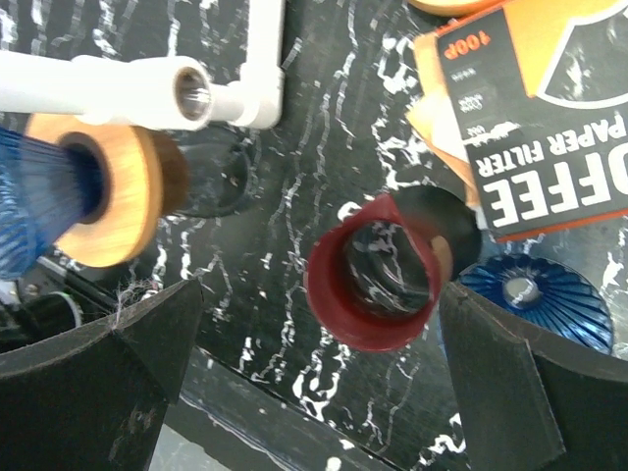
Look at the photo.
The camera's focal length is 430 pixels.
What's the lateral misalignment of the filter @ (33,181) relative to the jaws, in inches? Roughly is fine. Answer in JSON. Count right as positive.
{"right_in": -6}
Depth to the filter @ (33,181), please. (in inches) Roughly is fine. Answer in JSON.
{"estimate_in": 9}
